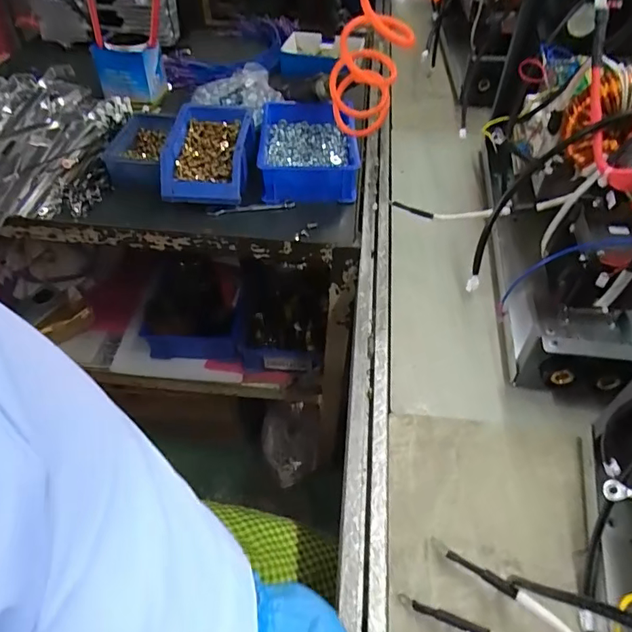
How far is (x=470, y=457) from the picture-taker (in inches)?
19.01

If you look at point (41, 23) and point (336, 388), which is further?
point (41, 23)

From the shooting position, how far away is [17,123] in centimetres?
79.7

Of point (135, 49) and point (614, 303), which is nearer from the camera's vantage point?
point (614, 303)

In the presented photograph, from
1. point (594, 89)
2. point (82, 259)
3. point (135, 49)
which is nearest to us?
point (594, 89)

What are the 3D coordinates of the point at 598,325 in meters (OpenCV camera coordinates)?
(0.337, 0.011, 0.578)

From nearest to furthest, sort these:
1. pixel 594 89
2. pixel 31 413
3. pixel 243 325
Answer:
pixel 31 413 < pixel 594 89 < pixel 243 325

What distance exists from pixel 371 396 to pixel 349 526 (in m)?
0.146

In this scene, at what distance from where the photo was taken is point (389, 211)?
707 millimetres

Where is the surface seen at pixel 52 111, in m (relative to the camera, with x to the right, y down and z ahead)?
(-0.459, -0.356, 0.844)

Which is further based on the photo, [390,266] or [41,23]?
[41,23]

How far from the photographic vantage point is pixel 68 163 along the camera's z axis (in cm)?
75.3

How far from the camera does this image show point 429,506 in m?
0.452

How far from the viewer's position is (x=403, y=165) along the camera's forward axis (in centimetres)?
83.7

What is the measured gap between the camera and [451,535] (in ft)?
1.429

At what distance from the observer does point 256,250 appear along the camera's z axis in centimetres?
67.8

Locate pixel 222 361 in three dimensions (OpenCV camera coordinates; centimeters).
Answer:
(-19.9, 9.6, 103.5)

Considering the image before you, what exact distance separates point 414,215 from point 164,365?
0.660 m

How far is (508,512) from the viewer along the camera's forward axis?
0.449 metres

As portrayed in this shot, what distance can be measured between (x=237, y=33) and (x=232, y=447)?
95.0 centimetres

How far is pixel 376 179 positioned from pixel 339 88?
7.78 inches

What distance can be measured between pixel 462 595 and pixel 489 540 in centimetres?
5.3

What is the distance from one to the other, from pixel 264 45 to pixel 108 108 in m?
0.455
